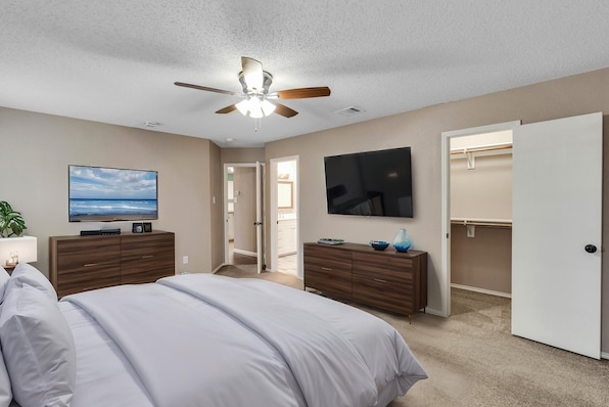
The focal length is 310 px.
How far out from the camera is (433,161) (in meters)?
3.62

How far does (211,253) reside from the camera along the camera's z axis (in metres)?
5.40

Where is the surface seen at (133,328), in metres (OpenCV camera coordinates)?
(-0.84, 0.61, 1.53)

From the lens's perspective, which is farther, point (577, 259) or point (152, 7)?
point (577, 259)

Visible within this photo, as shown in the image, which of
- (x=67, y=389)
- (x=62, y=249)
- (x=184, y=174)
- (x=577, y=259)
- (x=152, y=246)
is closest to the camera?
(x=67, y=389)

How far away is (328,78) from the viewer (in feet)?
9.24

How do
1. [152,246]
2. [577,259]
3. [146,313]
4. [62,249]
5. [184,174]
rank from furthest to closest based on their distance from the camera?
1. [184,174]
2. [152,246]
3. [62,249]
4. [577,259]
5. [146,313]

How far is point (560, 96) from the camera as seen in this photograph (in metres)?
2.83

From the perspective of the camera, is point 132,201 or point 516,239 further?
point 132,201

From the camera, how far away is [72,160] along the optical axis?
4.04 meters

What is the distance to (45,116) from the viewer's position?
384 cm

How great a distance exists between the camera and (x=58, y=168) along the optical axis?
155 inches

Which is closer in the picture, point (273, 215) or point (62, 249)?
point (62, 249)

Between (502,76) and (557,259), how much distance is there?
5.49 ft

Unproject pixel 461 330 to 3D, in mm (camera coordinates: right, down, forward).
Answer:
(1567, 1272, 3149)

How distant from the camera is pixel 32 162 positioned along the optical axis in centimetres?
375

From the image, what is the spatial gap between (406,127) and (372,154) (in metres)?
0.53

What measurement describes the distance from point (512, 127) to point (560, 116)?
0.36 metres

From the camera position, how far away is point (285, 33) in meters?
2.08

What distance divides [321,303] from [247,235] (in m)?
5.53

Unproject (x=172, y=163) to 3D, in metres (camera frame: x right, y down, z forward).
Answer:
(-2.08, -0.63, 4.93)

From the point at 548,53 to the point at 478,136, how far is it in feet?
7.10

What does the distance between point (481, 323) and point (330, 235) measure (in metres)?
2.21
